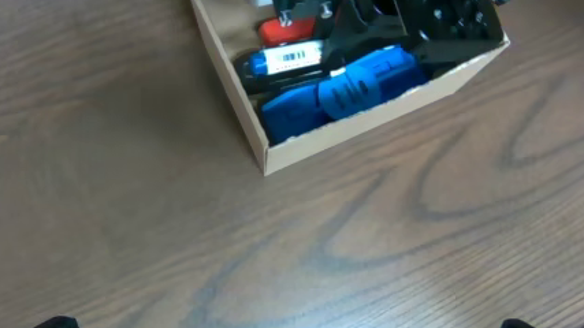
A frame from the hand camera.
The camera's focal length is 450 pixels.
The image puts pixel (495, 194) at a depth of 39.7cm.
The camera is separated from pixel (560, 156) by 40.8cm.
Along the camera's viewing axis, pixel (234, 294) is 36.4cm out.
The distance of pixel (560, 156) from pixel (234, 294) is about 31.7cm.
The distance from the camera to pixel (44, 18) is 40.7cm.
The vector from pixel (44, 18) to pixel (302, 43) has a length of 24.4cm.
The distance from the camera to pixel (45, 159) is 37.8cm.
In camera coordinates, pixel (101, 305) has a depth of 35.5cm.
